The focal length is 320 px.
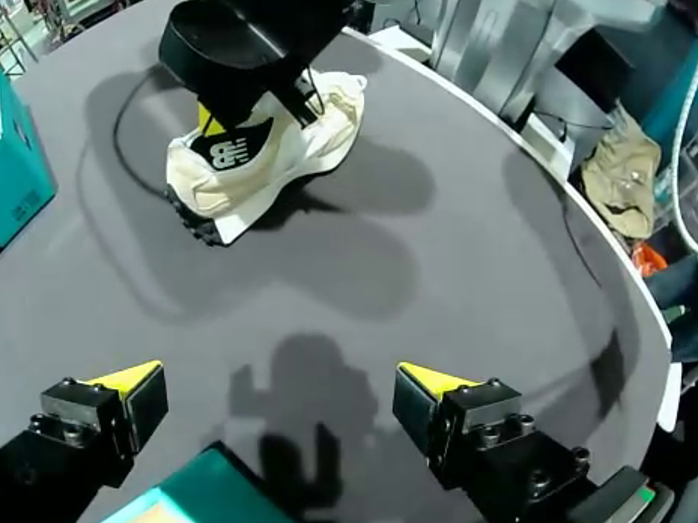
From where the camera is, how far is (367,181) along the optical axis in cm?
38.4

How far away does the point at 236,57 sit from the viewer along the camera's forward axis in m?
0.132

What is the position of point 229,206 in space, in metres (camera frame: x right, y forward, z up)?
(-0.114, 0.287, 0.053)

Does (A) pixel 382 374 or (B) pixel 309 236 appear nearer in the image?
(A) pixel 382 374

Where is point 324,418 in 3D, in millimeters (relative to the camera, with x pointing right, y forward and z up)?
(-19, 274, -148)

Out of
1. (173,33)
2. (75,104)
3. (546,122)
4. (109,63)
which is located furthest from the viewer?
(546,122)

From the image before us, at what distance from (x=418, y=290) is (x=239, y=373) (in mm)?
202

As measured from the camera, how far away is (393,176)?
0.394 m

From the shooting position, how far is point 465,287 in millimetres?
351

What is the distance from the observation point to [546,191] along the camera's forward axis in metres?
0.450

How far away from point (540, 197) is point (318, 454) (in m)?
0.473

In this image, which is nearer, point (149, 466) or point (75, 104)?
point (149, 466)

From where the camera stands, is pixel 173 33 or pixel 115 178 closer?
pixel 173 33

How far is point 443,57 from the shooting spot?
0.755 m

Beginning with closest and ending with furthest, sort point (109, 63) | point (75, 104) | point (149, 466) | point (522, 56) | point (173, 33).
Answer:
point (173, 33)
point (149, 466)
point (75, 104)
point (109, 63)
point (522, 56)

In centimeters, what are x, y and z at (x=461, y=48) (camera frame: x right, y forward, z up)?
(31.9, 66.1, 54.3)

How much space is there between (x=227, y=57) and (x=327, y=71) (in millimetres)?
402

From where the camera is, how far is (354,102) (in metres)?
0.353

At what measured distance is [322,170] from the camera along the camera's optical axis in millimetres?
367

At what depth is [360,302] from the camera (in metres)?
0.323

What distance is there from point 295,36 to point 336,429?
312mm

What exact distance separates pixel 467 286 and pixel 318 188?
208 millimetres

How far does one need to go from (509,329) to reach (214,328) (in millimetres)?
329
